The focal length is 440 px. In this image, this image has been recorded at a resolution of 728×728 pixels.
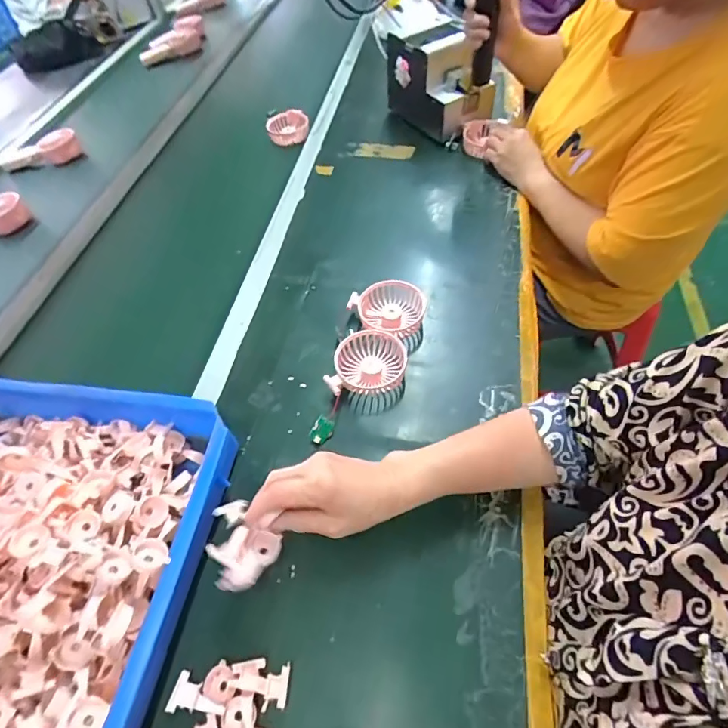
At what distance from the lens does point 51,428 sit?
1.640 ft

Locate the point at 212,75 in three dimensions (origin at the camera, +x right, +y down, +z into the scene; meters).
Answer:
(-0.460, -0.877, 1.348)

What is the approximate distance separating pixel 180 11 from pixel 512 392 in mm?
1790

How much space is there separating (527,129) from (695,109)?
0.957 feet

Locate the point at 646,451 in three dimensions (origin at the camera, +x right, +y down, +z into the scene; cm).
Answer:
(21.6, 6.7, 33.9)

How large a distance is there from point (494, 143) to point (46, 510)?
2.742 ft

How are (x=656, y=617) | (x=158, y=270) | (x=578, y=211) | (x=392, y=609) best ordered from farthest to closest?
(x=158, y=270) > (x=578, y=211) > (x=392, y=609) > (x=656, y=617)

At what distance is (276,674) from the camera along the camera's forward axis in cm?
39.2

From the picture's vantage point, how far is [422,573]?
44.1cm

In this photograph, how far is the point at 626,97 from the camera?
1.996 ft

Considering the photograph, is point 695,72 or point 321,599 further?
point 695,72

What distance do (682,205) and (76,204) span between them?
1.277 m

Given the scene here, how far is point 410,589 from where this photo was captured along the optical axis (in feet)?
1.430

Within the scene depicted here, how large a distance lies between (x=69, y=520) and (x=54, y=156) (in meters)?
0.980

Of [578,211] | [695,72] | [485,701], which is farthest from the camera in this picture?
[578,211]

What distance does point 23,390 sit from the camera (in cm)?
52.8

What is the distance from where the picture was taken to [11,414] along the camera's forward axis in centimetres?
58.6

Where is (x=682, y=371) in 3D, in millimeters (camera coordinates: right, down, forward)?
(231, 5, 322)

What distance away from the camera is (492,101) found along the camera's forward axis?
82.6cm

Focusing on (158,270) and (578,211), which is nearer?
(578,211)

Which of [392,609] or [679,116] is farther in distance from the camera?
[679,116]

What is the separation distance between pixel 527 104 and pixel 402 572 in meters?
0.978

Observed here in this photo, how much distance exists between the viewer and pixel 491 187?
2.564 ft
